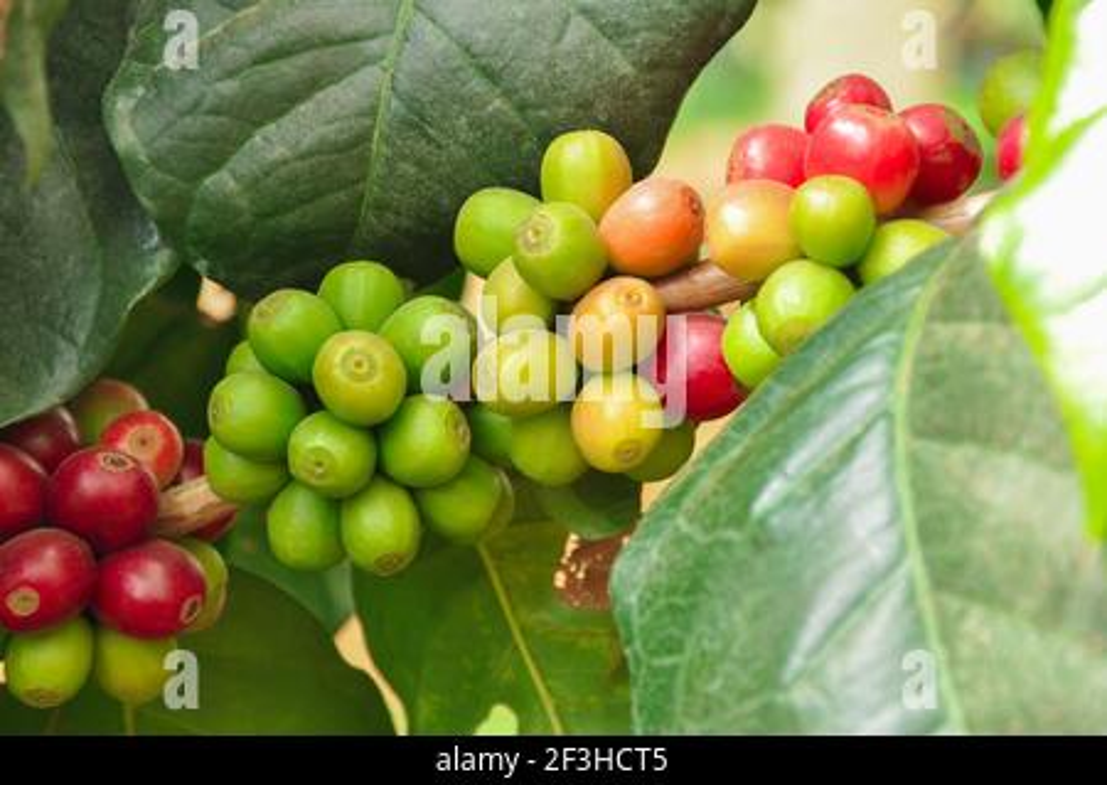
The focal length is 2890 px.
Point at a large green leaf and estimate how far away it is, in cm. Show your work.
Position in the image: (495, 641)
Edge pixels: (355, 591), (626, 685)
Span in the image = sqrt((626 - 355)^2 + (685 - 591)^2) = 287 px
Actual span ≈ 4.5 cm
Depth = focal length * actual span / span in the image = 2890 * 4.5 / 287 = 45.3 cm
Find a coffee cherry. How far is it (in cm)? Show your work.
Position in the image: (151, 589)
Edge pixels: (94, 599), (202, 581)
Span in the image = sqrt((202 - 94)^2 + (599 - 581)^2) = 109 px
Actual span ≈ 1.5 cm
Depth = focal length * actual span / span in the image = 2890 * 1.5 / 109 = 39.8 cm
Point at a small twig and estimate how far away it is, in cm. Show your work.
Position in the image: (741, 291)
Edge pixels: (662, 301), (992, 198)
Span in the image = sqrt((992 - 662)^2 + (301 - 198)^2) = 346 px
Actual span ≈ 4.5 cm
Depth = focal length * actual span / span in the image = 2890 * 4.5 / 346 = 37.6 cm
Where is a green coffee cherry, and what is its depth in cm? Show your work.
Position in the image: (382, 527)
Edge pixels: (380, 478), (384, 574)
Span in the image = sqrt((384 - 380)^2 + (574 - 478)^2) = 96 px
Actual span ≈ 1.3 cm
Depth = focal length * actual span / span in the image = 2890 * 1.3 / 96 = 39.1 cm
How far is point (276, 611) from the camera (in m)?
0.45
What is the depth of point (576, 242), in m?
0.37
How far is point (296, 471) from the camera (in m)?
0.38
